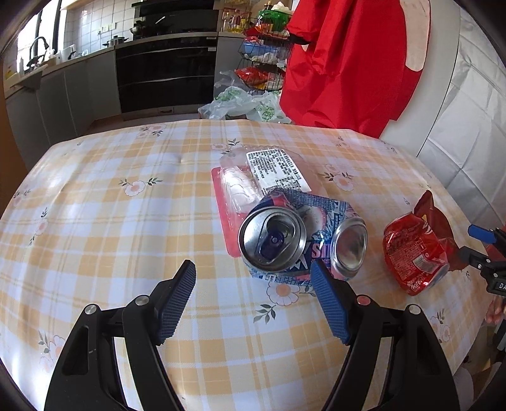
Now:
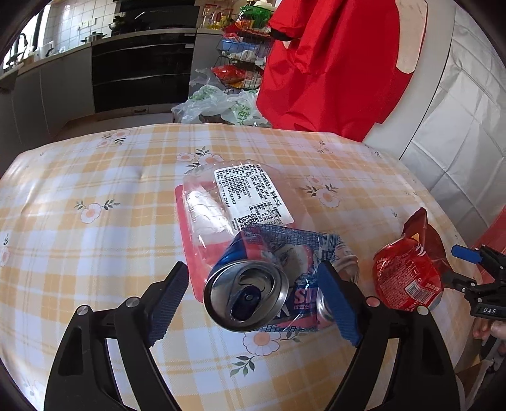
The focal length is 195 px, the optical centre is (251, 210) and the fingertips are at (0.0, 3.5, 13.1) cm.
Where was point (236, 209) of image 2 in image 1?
[264, 181]
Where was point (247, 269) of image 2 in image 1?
[274, 216]
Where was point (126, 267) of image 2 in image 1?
[168, 228]
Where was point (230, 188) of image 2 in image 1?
[259, 166]
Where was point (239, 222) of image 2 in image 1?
[267, 190]
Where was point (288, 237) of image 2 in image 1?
[306, 200]
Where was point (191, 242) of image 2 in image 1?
[226, 208]
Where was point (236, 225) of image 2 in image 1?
[265, 192]
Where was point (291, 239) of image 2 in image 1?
[309, 202]
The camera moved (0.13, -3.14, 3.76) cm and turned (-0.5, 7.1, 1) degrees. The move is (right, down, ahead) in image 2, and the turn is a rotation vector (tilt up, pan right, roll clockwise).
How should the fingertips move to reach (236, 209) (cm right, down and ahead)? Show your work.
Same point in image 1: (264, 181)
Lens distortion: small
With the camera's turn undone = (264, 181) rotated by (0.5, -7.1, -1) degrees = (239, 179)
Parallax in y = 179 - 209 = -30 px
Pixels from centre = 179 - 210 = -31 px
Depth = (focal length × move down - pixels from centre × move ahead) / parallax = (195 × (-3.14) - (-31) × 3.76) / (-30) = (-612.3 - (-116.56)) / (-30) = -495.74 / (-30) = 16.5 cm
Right of the camera = (x - centre x) × depth / focal length = (236 - 251) × 16.5 / 195 = -1.3 cm
Down from the camera = (y - centre y) × depth / focal length = (209 - 210) × 16.5 / 195 = -0.1 cm
From the fingertips = (right, down, depth) - fingertips = (-1.3, -0.1, 16.5) - (0.0, 3.5, 13.1) = (-1.3, -3.6, 3.4) cm
Would closing now pinch that exact spot? no
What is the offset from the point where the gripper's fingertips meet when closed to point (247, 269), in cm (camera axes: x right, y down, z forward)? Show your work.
Same point in image 1: (274, 216)
Lens distortion: small
With the camera's turn undone = (274, 216) rotated by (0.5, -7.1, -1) degrees = (250, 214)
Parallax in y = 214 - 269 = -55 px
Pixels from centre = 214 - 210 = 4 px
Depth = (focal length × move down - pixels from centre × move ahead) / parallax = (195 × (-3.14) - 4 × 3.76) / (-55) = (-612.3 - 15.04) / (-55) = -627.34 / (-55) = 11.4 cm
Right of the camera ≈ -0.2 cm
Down from the camera ≈ 3.6 cm
From the fingertips = (right, down, depth) - fingertips = (-0.2, 3.6, 11.4) - (0.0, 3.5, 13.1) = (-0.2, 0.1, -1.7) cm
Would closing now pinch that exact spot? yes
